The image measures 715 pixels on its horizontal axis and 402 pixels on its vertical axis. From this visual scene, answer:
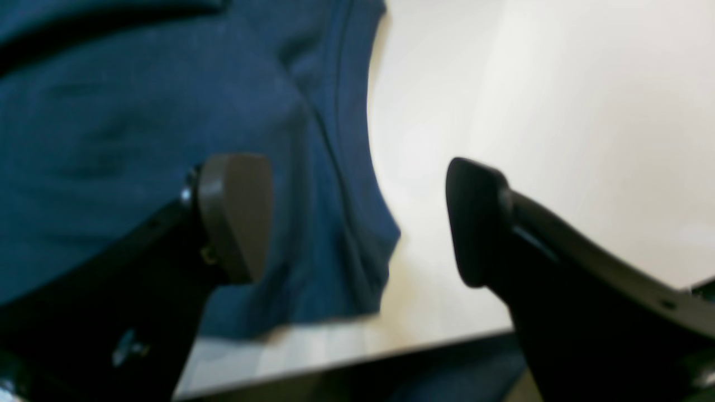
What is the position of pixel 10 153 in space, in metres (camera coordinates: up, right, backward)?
(0.023, -0.165, -0.142)

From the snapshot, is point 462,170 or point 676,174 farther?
point 676,174

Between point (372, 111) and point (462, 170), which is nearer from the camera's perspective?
point (462, 170)

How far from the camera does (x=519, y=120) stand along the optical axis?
0.216 meters

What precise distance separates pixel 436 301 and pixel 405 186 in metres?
0.076

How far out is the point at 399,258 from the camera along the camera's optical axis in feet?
0.623

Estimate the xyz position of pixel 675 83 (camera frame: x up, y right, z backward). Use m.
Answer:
(0.102, 0.274, -0.259)

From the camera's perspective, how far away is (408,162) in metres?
0.194

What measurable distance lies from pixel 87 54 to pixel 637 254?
389 millimetres

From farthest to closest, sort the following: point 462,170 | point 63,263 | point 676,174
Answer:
1. point 676,174
2. point 63,263
3. point 462,170

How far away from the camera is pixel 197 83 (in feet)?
0.543

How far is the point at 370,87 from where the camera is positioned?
0.189m

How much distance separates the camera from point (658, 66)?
25.4 cm

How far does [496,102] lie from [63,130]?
9.86 inches

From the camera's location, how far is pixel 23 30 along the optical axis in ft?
0.473

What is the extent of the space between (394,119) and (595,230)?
17.8 centimetres

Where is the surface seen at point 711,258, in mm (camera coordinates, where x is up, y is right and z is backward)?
(-51, 316, -267)

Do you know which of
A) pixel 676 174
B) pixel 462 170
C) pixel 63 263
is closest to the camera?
pixel 462 170

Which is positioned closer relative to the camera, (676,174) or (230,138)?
(230,138)

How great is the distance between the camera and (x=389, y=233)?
0.611 ft

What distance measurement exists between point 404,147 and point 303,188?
69mm

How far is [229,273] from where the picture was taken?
80mm

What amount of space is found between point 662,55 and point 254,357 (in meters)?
0.390
